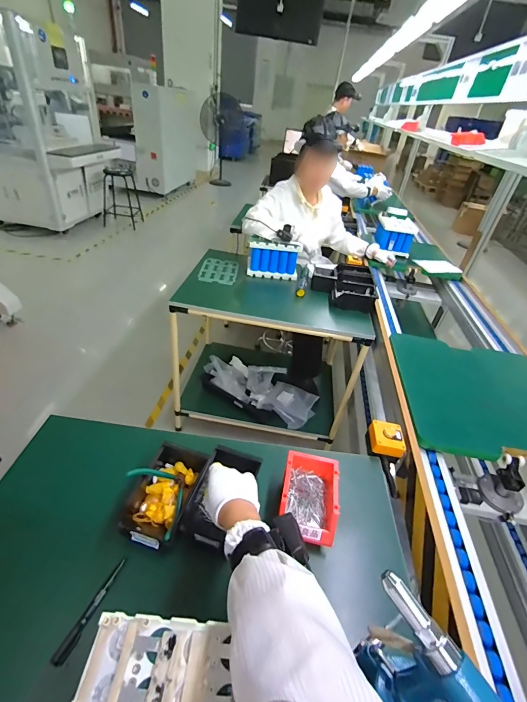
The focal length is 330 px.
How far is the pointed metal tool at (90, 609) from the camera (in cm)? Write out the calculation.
Edges: (125, 559), (53, 666)
Physical size parallel to the image plane ≈ 20.2 cm
Size in pixels = √((125 - 53)² + (666 - 559)²) = 129 px
Depth = focal length × physical size / size in pixels = 330 × 20.2 / 129 = 51.7 cm
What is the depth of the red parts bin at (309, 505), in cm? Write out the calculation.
Edges: (309, 453), (309, 544)
Physical size parallel to the image plane ≈ 18.1 cm
Size in pixels = 544 - 453 = 91 px
Depth = focal length × physical size / size in pixels = 330 × 18.1 / 91 = 65.6 cm
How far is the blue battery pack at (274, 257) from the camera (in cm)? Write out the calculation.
Edges: (247, 256), (297, 262)
Physical size parallel to the image plane ≈ 24.2 cm
Size in pixels = √((297 - 247)² + (262 - 256)²) = 50 px
Depth = focal length × physical size / size in pixels = 330 × 24.2 / 50 = 159.7 cm
